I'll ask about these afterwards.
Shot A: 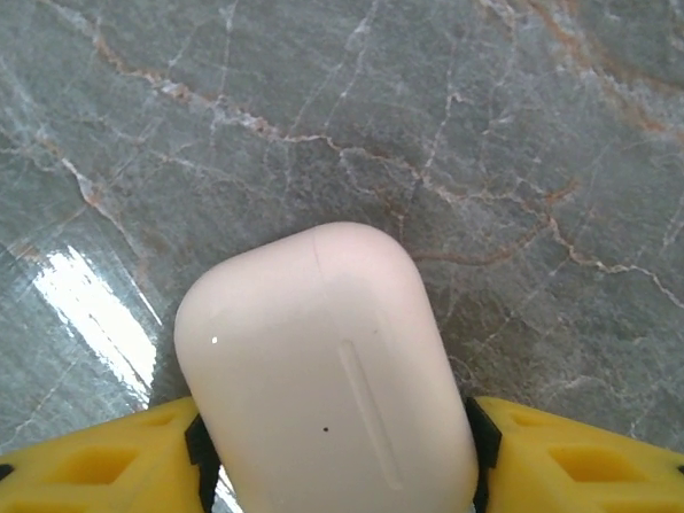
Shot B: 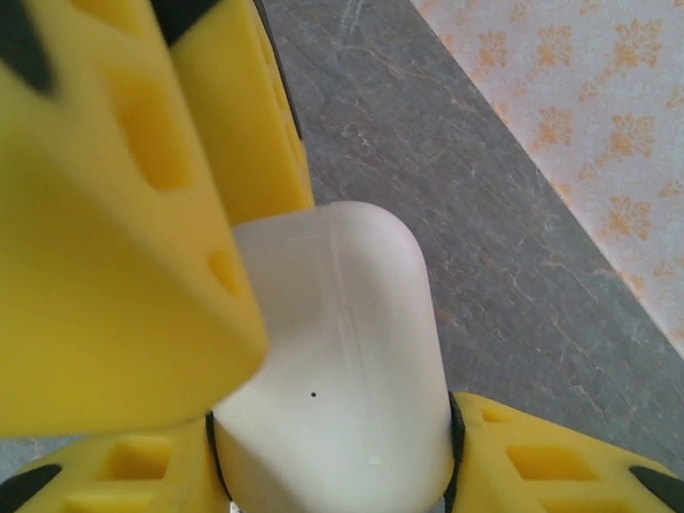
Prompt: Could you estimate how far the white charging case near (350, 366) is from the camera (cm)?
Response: 7.4 centimetres.

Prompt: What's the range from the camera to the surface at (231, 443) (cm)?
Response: 7.4 centimetres.

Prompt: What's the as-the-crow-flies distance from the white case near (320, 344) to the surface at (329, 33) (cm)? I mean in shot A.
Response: 5.6 centimetres.

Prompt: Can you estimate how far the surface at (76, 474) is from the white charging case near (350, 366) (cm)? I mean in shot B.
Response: 4.1 centimetres.

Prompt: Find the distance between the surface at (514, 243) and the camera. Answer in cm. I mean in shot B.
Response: 50.4 centimetres.

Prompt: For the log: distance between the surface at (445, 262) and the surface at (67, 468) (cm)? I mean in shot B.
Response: 42.8 centimetres.

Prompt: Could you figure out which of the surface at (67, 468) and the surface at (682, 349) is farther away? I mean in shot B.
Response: The surface at (682, 349).

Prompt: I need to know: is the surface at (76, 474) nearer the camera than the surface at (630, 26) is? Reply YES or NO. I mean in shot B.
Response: YES.

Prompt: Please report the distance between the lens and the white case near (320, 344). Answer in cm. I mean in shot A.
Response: 7.0 centimetres.

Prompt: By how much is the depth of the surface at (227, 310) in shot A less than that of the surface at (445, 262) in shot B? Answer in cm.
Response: 39.3 centimetres.

